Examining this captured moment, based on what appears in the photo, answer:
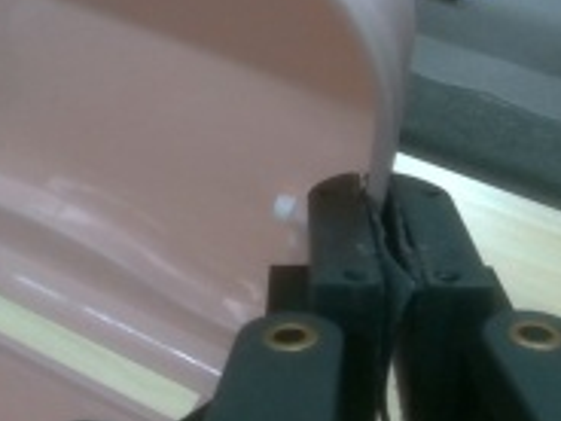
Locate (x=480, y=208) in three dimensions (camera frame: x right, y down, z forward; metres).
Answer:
(0.138, -0.001, 0.451)

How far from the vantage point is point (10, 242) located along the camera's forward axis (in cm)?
22.6

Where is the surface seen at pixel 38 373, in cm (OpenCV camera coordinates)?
(-7.9, 5.3, 22.3)

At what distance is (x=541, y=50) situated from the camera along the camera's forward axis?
173.7 centimetres

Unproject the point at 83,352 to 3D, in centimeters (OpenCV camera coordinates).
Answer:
(-10.5, 7.6, 36.3)

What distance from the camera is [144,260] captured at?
0.667 ft

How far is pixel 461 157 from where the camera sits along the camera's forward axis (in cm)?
142.6

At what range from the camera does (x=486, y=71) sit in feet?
5.412

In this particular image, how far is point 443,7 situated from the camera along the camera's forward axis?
6.114 feet

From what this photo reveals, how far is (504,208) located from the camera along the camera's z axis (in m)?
0.452

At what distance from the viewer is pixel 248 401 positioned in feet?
0.202

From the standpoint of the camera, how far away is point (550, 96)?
5.231 feet
